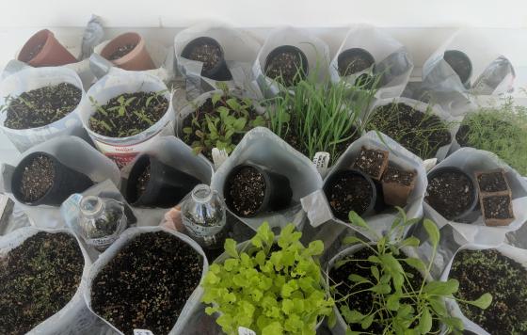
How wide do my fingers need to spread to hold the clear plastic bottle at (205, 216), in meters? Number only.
0.063
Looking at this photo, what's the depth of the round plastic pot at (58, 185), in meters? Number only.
0.887
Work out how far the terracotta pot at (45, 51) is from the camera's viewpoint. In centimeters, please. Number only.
101.4
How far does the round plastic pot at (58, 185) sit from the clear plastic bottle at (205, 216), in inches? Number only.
9.6
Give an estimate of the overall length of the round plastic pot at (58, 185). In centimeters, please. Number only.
12.7
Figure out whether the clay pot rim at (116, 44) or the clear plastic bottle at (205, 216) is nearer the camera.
clear plastic bottle
